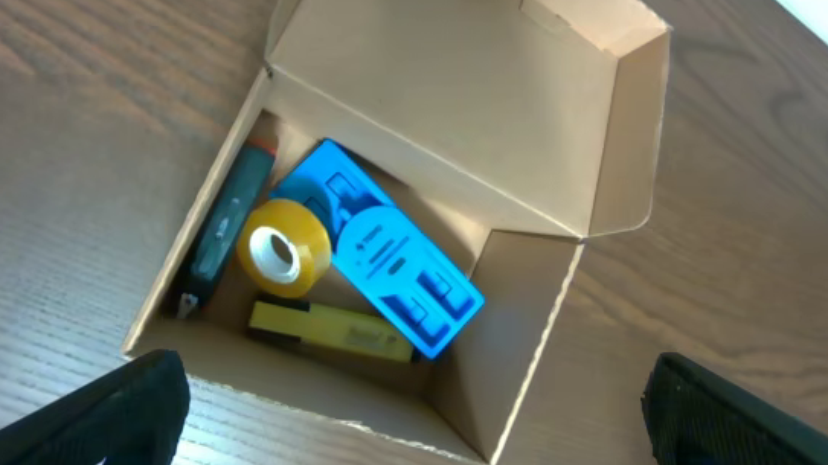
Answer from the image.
If you swept your gaze across the photo from one side edge to the other, which edge, left or right, should you start from to reach the tape roll as early as possible? -> Left
Drag the tape roll horizontally toward the nearest side edge of the frame. Which of its sides is at the front, left or right? -> Left
